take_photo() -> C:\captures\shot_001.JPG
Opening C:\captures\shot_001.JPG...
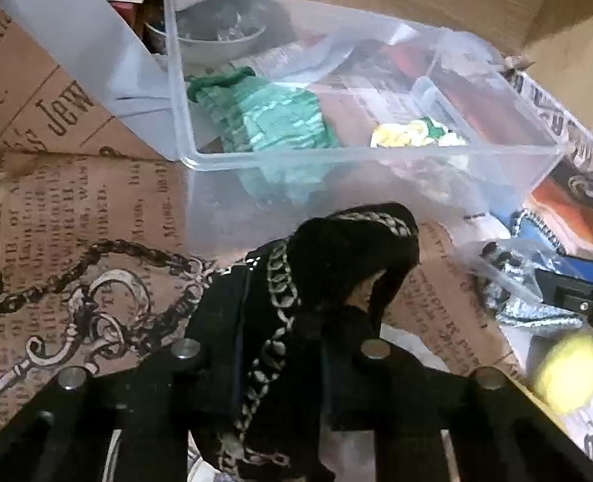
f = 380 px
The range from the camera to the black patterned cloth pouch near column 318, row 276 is 9.9cm.
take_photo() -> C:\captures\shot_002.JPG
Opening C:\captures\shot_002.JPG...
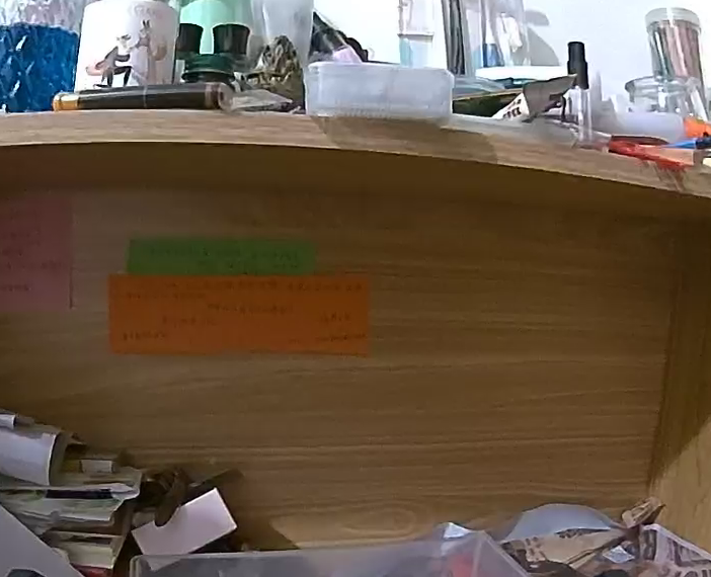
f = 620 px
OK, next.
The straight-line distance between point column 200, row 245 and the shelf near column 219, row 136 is 22.2cm.
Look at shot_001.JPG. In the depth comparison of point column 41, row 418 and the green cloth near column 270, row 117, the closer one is point column 41, row 418.
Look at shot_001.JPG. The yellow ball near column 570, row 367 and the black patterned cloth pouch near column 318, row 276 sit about 15.7cm from each other.
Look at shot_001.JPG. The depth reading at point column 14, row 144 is 17.5cm.
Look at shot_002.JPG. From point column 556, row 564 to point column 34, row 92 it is 59.1cm.
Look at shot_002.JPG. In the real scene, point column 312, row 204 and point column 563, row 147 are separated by 23.6cm, point to point.
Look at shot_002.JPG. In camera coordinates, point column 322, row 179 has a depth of 40.5cm.
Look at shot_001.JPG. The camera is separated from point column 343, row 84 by 31.2cm.
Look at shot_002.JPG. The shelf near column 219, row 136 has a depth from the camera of 26.1cm.
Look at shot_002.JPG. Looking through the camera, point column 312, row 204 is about 49.0cm away.
